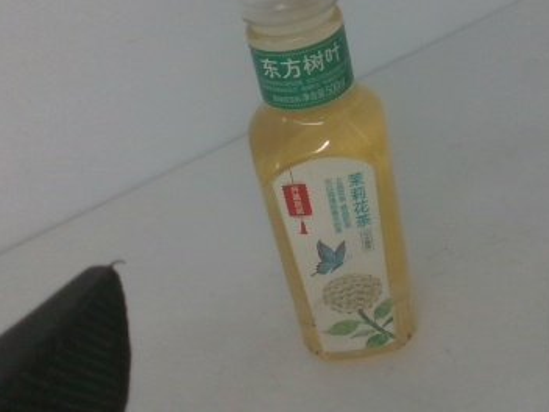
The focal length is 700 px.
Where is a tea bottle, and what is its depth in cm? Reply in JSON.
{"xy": [322, 169], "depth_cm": 28.9}
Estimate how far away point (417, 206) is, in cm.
45.3
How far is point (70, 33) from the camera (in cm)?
46.6
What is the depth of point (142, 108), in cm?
51.4
